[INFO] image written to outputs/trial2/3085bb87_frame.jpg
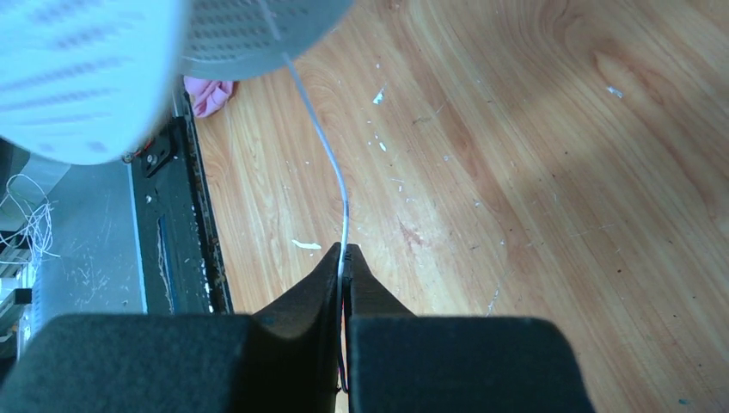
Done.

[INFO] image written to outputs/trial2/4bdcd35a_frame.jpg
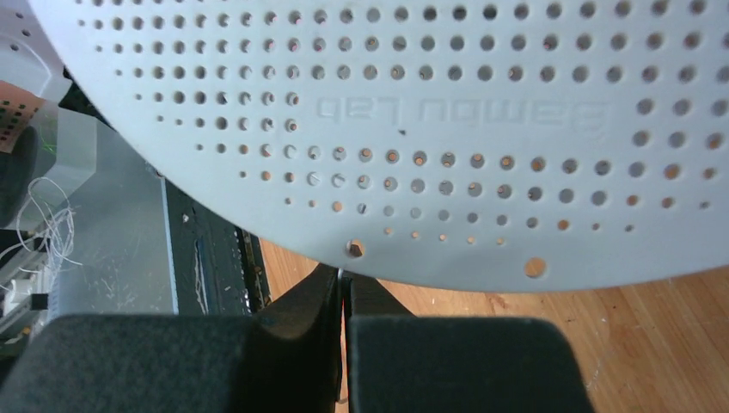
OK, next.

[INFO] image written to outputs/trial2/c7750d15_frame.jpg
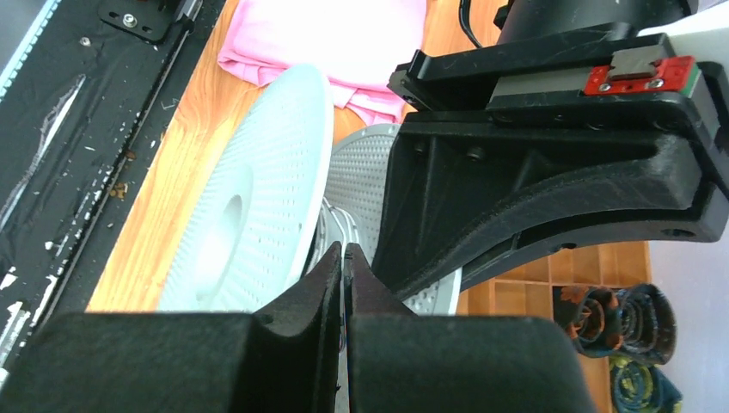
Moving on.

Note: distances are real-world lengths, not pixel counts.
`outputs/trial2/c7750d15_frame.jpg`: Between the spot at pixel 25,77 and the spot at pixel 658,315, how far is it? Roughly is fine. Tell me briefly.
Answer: approx 80 cm
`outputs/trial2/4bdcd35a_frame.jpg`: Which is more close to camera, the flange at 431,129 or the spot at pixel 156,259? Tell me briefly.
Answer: The flange at 431,129 is closer to the camera.
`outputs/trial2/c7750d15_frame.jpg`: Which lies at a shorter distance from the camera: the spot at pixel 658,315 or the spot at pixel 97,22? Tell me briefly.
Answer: Should be the spot at pixel 97,22.
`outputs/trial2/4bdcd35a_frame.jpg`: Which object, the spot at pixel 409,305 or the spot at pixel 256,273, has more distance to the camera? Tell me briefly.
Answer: The spot at pixel 256,273 is the more distant one.
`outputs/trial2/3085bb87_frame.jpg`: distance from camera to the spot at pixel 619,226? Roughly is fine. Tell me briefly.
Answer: Looks like 20 cm.
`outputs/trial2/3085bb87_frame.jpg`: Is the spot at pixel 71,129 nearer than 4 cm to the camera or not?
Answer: No.
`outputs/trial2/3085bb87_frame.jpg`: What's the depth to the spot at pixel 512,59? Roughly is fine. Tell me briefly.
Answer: Roughly 24 cm.
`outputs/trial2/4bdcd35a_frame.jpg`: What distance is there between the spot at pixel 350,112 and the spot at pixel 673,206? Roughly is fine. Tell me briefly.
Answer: Around 5 cm.
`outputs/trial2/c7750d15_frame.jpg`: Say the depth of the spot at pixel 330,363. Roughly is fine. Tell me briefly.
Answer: Approximately 8 cm.
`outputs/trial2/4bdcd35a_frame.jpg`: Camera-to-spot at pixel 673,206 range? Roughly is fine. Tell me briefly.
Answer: The spot at pixel 673,206 sits about 5 cm away.
